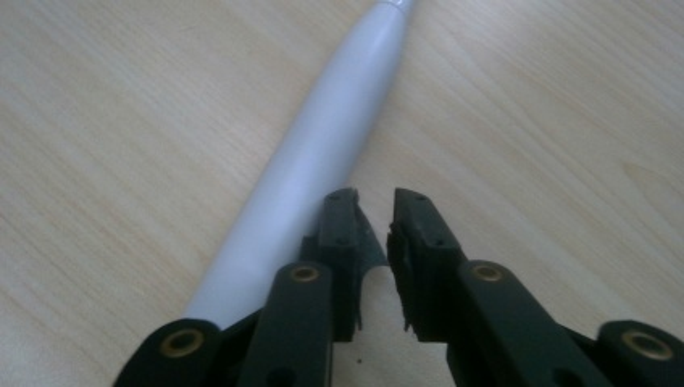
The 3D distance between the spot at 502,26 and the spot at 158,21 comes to 15.0 centimetres.
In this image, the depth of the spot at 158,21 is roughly 13.5 centimetres.
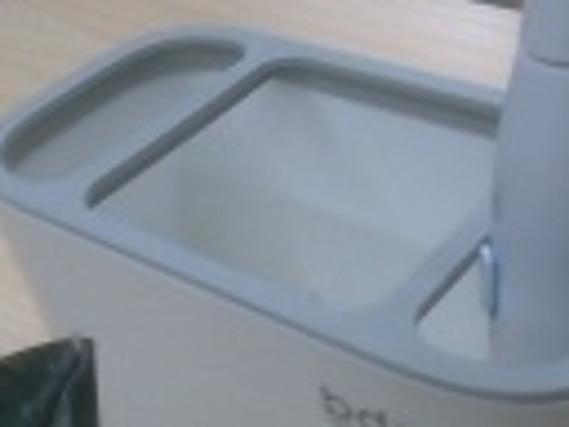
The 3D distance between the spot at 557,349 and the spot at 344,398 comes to 3.7 centimetres.
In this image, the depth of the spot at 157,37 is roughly 24.8 centimetres.
